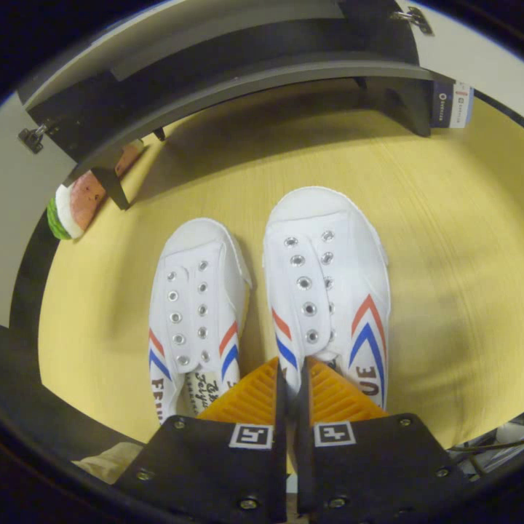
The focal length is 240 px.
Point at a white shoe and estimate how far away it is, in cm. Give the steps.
Position in the image: (325, 259)
Opposite edges: (268, 298), (389, 298)
Apparent size = 389 - 268 = 121 px
Physical size ≈ 7.9 cm
Distance from the camera = focal length × physical size / apparent size = 240 × 7.9 / 121 = 15.7 cm
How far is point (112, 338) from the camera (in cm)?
22.3
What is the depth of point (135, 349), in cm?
20.8
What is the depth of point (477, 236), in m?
0.171
